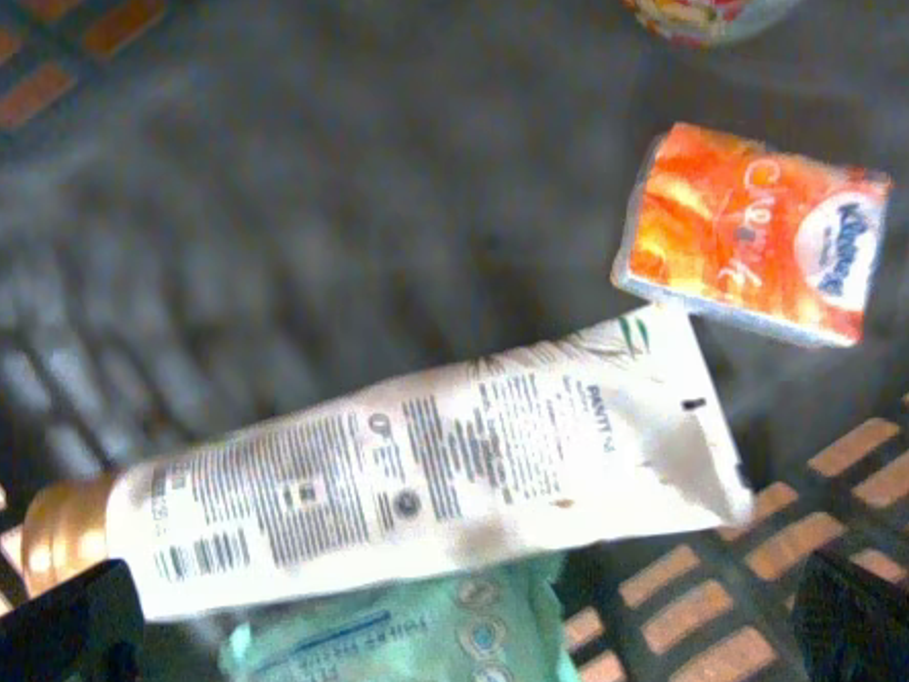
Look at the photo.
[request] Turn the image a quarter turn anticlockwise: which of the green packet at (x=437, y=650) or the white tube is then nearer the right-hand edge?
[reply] the green packet
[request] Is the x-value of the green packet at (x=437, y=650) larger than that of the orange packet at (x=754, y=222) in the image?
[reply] no
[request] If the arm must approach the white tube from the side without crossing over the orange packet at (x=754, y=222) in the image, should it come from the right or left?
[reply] left
